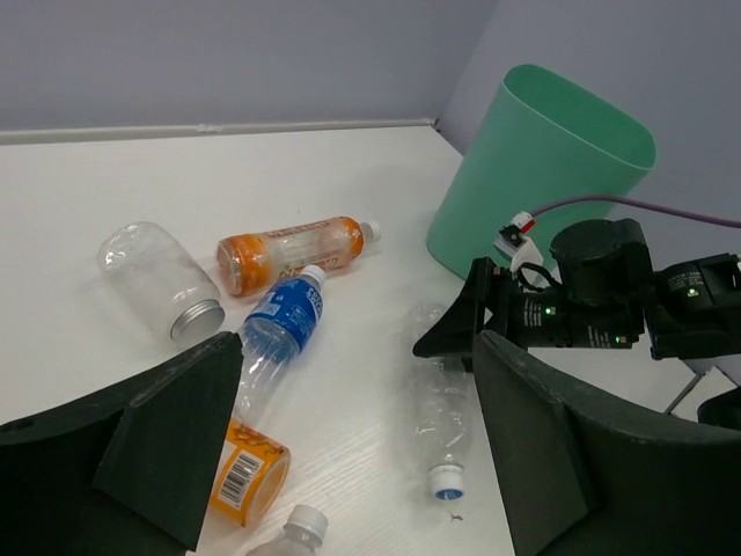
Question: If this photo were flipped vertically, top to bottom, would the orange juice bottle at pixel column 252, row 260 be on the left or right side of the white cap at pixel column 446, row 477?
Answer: left

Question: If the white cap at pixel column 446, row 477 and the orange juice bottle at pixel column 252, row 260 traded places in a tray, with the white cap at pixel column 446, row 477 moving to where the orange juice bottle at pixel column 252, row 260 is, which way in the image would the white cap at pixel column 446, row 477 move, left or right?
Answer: left

